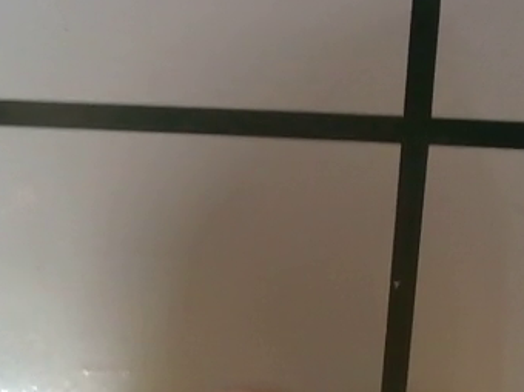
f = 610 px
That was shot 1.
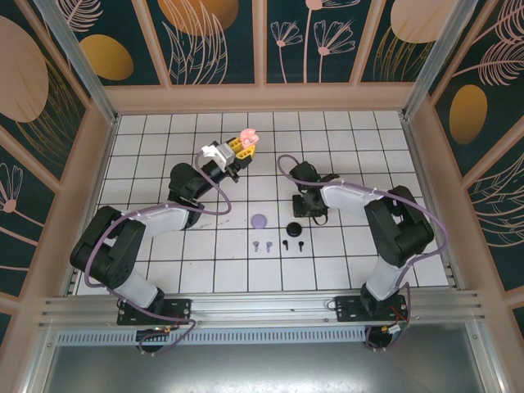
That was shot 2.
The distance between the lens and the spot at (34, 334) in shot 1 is 3.8 inches.
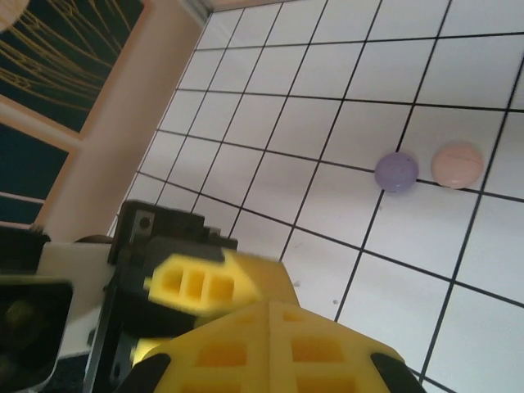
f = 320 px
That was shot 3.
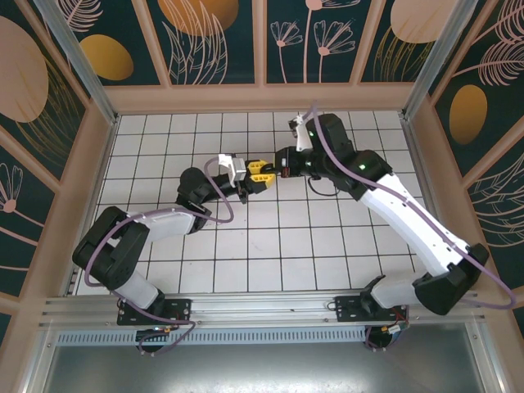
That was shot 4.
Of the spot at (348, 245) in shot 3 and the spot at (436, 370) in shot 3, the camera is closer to the spot at (436, 370) in shot 3.
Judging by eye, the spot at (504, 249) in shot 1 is 3.5 inches from the camera.
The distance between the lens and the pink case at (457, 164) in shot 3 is 13.7 inches.
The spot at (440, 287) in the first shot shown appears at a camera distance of 3.6 inches.
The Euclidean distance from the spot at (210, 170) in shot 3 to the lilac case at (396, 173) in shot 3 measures 12.5 inches.
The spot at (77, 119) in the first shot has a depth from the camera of 3.6 inches.
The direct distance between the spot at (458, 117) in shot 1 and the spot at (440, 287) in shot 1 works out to 1.0 inches.
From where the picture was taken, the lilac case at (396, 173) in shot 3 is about 14.9 inches away.
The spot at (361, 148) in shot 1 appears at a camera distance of 3.5 inches.
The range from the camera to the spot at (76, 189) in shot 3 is 26.3 inches.
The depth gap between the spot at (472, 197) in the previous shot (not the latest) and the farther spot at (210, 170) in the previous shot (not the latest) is 8.9 inches.
